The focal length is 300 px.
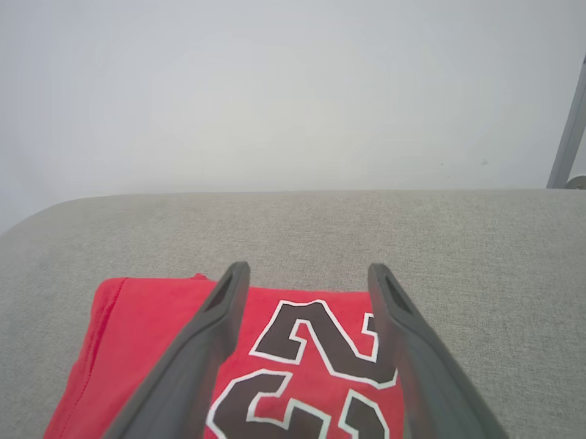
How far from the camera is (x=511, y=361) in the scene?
17.7 cm

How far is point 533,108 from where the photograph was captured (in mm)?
415

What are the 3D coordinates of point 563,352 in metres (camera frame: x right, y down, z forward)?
(0.166, 0.082, 0.175)

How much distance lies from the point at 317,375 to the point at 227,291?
0.288 feet

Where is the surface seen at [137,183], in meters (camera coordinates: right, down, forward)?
(-0.381, -0.087, 0.752)

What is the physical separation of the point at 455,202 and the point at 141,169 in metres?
0.671

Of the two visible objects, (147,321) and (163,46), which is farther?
(163,46)

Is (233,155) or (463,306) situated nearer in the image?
(463,306)

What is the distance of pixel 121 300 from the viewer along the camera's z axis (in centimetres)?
22.8

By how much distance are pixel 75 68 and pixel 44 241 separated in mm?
365

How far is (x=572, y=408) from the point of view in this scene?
0.152 meters

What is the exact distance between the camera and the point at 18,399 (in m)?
0.238

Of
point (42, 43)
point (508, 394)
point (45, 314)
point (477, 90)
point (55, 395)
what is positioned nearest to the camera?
point (508, 394)

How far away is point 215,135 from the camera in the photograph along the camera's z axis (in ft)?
2.000

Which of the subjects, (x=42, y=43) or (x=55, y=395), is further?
(x=42, y=43)

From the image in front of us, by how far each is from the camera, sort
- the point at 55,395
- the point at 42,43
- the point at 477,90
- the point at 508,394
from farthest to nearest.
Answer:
1. the point at 42,43
2. the point at 477,90
3. the point at 55,395
4. the point at 508,394

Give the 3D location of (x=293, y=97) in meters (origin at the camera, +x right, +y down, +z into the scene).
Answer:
(0.001, -0.209, 0.519)

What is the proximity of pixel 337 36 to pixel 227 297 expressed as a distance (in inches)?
18.30

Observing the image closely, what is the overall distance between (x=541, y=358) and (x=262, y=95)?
0.512 m

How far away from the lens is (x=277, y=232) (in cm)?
33.1

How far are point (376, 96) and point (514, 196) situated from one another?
257 mm

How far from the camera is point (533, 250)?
243mm

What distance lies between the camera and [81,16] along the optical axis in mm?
518
